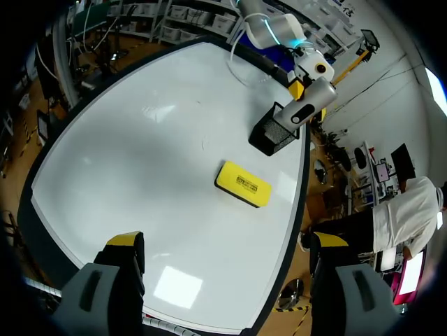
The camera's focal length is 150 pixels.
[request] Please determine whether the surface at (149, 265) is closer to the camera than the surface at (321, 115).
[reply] yes
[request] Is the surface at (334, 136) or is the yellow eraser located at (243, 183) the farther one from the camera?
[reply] the surface at (334, 136)
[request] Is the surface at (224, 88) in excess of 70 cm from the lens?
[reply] no
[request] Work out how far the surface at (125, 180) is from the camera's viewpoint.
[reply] 21.2 cm
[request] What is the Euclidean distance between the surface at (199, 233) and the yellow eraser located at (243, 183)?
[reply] 12.2 cm
